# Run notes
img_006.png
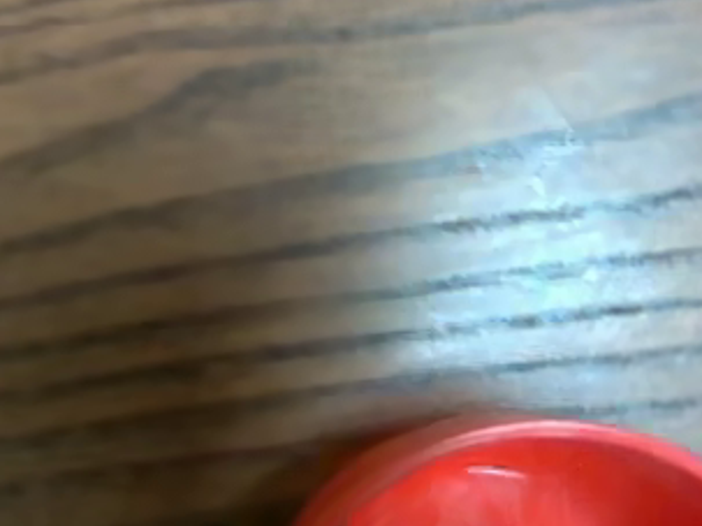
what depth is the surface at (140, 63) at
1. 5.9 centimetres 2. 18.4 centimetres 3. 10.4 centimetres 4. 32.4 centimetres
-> 3
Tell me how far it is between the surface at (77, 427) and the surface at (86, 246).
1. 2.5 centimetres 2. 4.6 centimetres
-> 1
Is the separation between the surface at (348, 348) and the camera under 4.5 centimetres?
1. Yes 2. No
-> 2
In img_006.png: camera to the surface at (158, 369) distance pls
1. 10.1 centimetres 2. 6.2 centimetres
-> 1
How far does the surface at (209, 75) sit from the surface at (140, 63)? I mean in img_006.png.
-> 1.0 centimetres
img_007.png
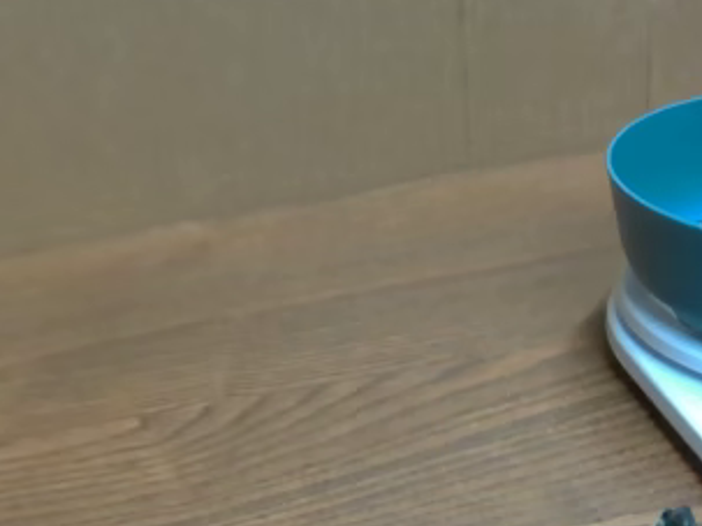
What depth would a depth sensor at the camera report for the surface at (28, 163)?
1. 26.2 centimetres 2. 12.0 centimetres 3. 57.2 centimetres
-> 3
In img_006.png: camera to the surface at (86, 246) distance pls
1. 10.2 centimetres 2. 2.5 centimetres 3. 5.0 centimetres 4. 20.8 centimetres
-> 1
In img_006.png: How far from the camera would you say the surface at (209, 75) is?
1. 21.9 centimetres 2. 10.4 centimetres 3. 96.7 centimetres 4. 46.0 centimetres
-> 2
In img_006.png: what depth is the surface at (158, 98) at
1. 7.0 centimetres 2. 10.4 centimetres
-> 2
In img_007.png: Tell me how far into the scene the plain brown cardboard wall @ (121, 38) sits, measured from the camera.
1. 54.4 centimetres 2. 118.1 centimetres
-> 1
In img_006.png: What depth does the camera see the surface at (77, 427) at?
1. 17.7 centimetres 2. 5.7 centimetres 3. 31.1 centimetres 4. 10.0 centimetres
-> 4
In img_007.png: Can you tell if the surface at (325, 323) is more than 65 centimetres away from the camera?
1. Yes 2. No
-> 2
